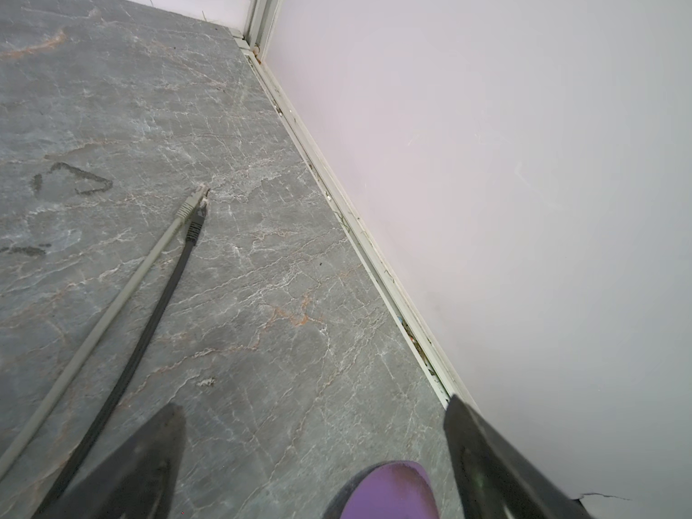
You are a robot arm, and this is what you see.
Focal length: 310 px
In terms of distance to the camera, between the spot at pixel (x=594, y=374) and the spot at pixel (x=155, y=281) the larger belongs to the spot at pixel (x=594, y=374).
The photo places the spot at pixel (x=230, y=162) at a depth of 309 millimetres.
Of the spot at pixel (x=541, y=173) and the spot at pixel (x=480, y=359), the camera is farther from the spot at pixel (x=480, y=359).
Comparing the spot at pixel (x=42, y=5) and the spot at pixel (x=2, y=90), the smaller distance from the camera belongs to the spot at pixel (x=2, y=90).
The vector from the spot at pixel (x=480, y=359) to the spot at pixel (x=155, y=281) has a length of 323 millimetres.
